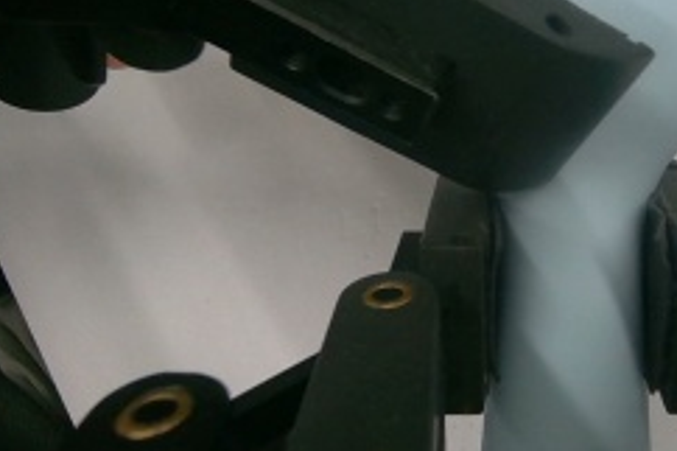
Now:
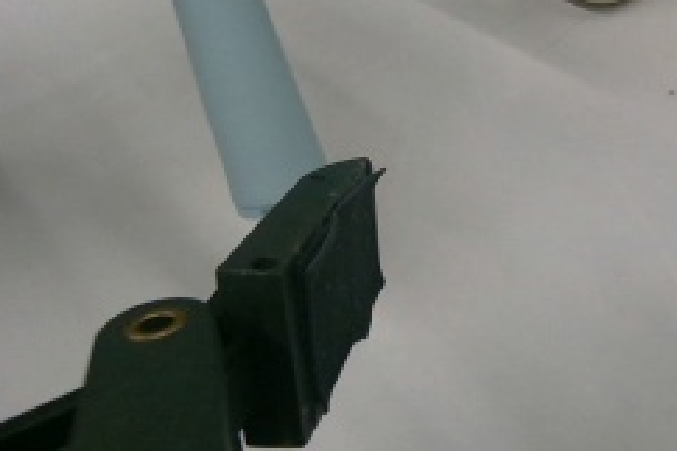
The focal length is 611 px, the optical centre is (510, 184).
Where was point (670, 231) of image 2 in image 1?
out of view
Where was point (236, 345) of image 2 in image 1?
on the gripper
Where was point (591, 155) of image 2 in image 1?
out of view
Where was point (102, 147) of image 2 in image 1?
hidden
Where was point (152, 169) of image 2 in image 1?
hidden
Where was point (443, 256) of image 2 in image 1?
out of view
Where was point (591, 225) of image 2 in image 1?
out of view
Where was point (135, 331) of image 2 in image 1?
on the gripper
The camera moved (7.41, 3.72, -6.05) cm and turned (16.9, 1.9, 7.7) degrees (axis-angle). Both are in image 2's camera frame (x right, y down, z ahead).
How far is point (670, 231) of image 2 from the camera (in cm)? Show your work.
Match in image 1: out of view, so can't triangulate
Estimated depth ≈ 22.4 cm
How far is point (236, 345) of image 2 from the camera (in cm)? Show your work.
Match in image 1: it moves with the camera, so can't triangulate
Estimated depth ≈ 7.0 cm
